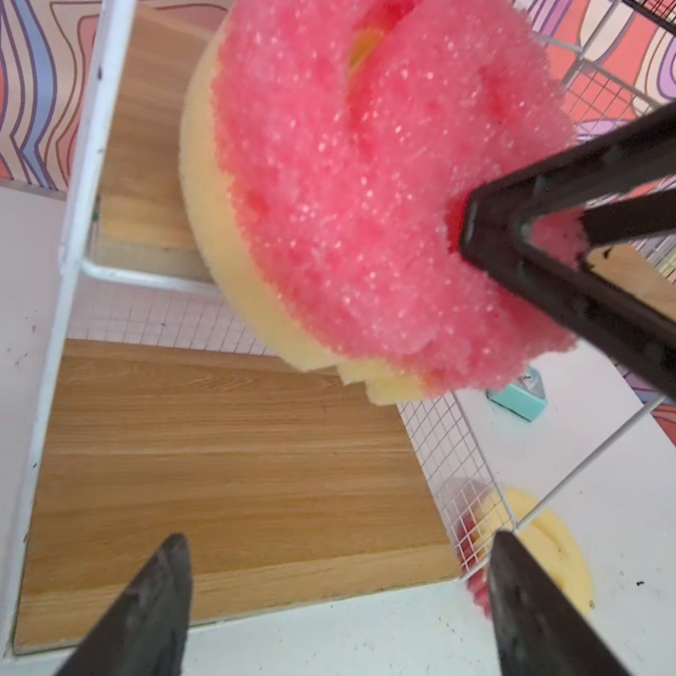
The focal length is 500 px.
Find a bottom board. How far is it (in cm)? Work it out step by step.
Pixel: (232, 449)
Opposite edges: (191, 350), (237, 615)
Apparent span = √((237 − 191)² + (615 − 350)²) = 269 px
Physical span ≈ 18.6 cm
Depth = focal length × physical span / apparent span = 500 × 18.6 / 269 = 34.6 cm
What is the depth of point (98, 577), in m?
0.275
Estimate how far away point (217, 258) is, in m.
0.096
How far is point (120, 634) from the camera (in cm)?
6.8
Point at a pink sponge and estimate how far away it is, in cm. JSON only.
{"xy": [387, 92], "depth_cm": 9.9}
